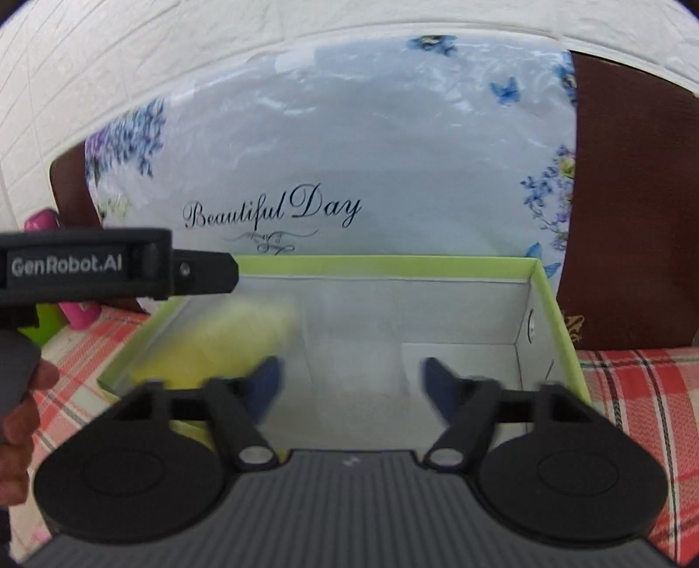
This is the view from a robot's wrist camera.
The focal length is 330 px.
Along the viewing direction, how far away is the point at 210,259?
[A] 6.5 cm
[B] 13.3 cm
B
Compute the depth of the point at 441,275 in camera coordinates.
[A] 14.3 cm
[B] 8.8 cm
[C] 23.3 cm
C
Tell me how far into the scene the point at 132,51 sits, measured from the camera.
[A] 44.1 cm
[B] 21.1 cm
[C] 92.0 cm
B
